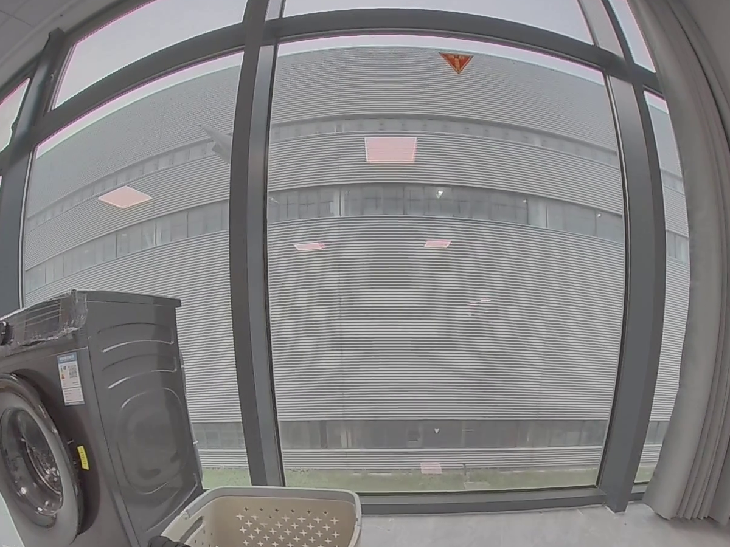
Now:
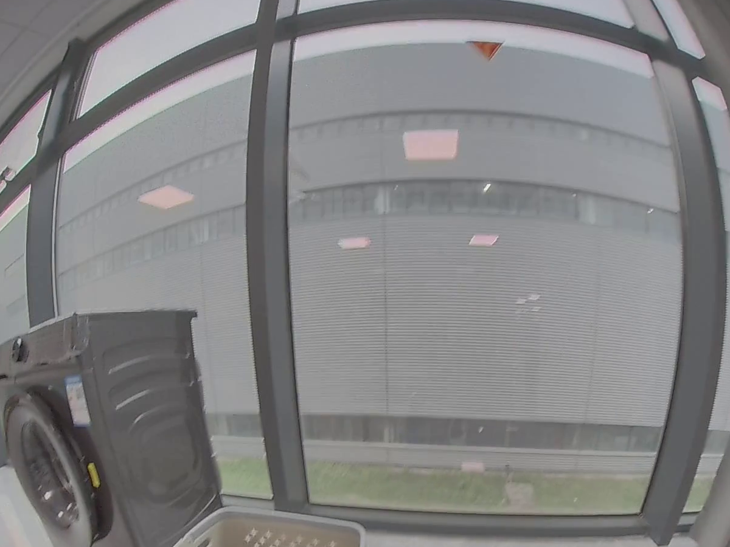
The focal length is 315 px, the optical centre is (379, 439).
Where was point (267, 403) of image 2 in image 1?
[247, 396]
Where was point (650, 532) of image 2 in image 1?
[607, 501]
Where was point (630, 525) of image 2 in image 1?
[588, 495]
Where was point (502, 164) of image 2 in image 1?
[458, 169]
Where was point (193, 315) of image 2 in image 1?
[178, 303]
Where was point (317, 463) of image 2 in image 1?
[292, 454]
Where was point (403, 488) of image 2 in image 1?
[376, 474]
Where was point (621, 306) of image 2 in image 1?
[567, 300]
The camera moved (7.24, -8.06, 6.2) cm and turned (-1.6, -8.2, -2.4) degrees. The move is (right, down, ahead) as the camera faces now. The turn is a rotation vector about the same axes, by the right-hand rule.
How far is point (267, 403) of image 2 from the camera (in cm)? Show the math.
In image 1: (247, 396)
Lens distortion: too large to triangulate
Estimated depth ≈ 98.7 cm
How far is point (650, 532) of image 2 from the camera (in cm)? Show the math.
In image 1: (607, 501)
Lens distortion: too large to triangulate
Estimated depth ≈ 99.4 cm
